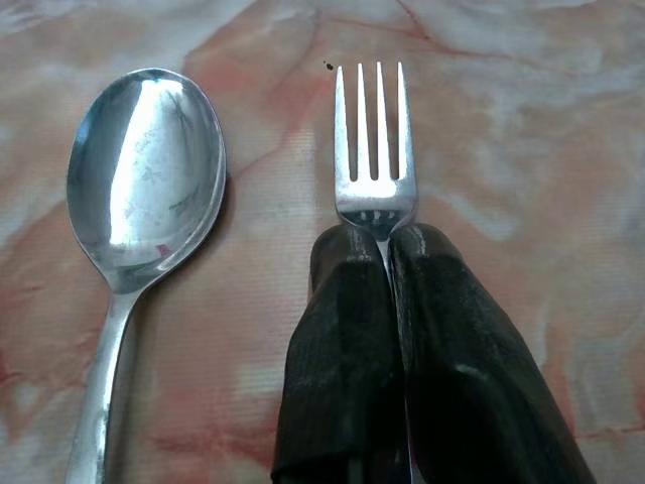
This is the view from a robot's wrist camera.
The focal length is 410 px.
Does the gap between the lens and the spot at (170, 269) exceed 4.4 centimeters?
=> yes
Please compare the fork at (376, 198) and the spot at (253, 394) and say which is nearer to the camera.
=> The spot at (253, 394), it seems.
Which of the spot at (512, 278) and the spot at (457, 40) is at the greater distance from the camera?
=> The spot at (457, 40) is further.
